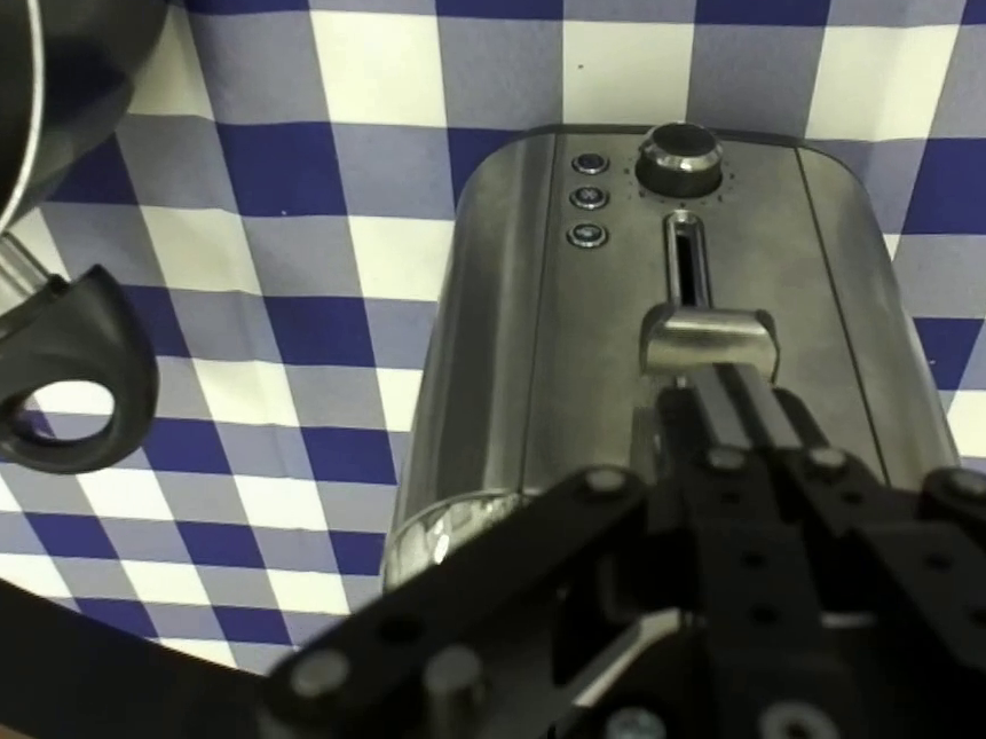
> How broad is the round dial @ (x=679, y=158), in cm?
about 2.5cm
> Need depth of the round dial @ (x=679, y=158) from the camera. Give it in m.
about 0.248m
